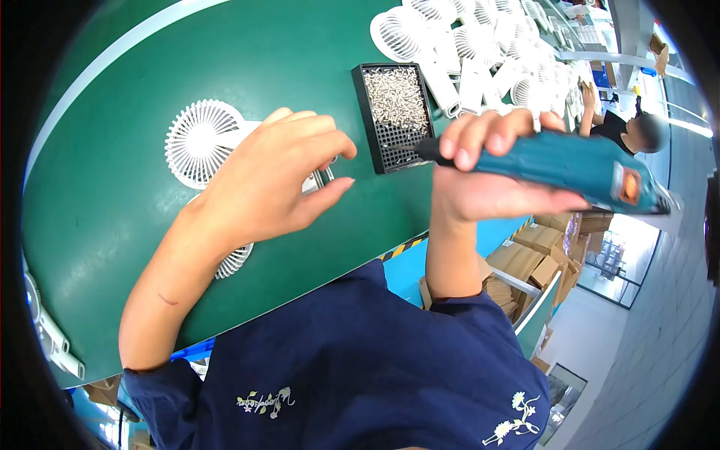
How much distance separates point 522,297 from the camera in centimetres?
142.4

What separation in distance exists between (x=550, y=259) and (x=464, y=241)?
1.882 m

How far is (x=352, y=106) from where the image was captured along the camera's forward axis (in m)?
0.244

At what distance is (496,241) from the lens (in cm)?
171.9

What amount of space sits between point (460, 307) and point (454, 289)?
30 mm

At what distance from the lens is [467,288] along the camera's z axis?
0.309 metres

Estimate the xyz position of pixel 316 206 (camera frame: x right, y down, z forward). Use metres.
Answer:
(-0.045, -0.017, 0.180)

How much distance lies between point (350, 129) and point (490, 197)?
178mm

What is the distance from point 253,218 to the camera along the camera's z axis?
143 mm

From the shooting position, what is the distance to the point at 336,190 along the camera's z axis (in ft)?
0.626

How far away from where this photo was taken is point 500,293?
1.111 m

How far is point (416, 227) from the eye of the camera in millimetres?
334

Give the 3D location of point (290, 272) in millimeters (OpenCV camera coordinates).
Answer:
(-100, 53, 262)

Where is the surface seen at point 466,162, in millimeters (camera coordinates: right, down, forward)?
(67, -47, 149)

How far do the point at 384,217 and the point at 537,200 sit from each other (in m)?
0.200

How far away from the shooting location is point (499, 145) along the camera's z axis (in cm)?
13.0
